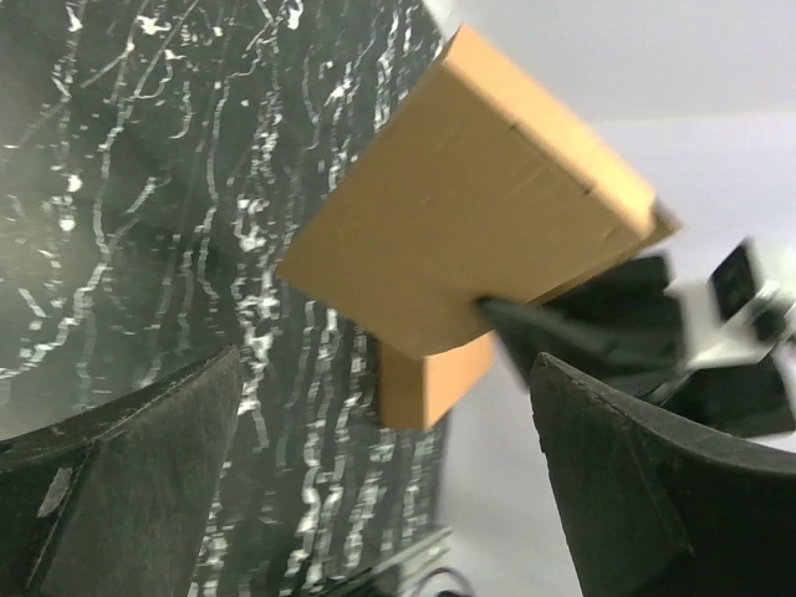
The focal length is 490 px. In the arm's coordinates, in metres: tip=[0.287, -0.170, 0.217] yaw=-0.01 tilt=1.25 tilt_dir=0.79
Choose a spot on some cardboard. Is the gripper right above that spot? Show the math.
Cardboard: at (485, 192)
Spot straight below the gripper: (17, 317)
Offset right in the picture ≈ 0.111 m
Offset up in the picture ≈ 0.061 m
Picture right, in the arm's axes = (cos(yaw), sin(yaw)) = (cos(-0.01), sin(-0.01)) = (1.000, -0.010)
Picture up, in the arm's axes = (-sin(yaw), cos(yaw)) = (0.010, 1.000)
Move = offset right × picture right + offset up × picture up = 0.111 × (1.000, -0.010) + 0.061 × (0.010, 1.000) = (0.112, 0.060) m
New position = tip + move = (0.287, -0.170) + (0.112, 0.060) = (0.399, -0.110) m
Length of the move = √(0.112² + 0.060²) = 0.127 m
Lined up (within 0.02 m)? 0.127 ≥ 0.02, so no
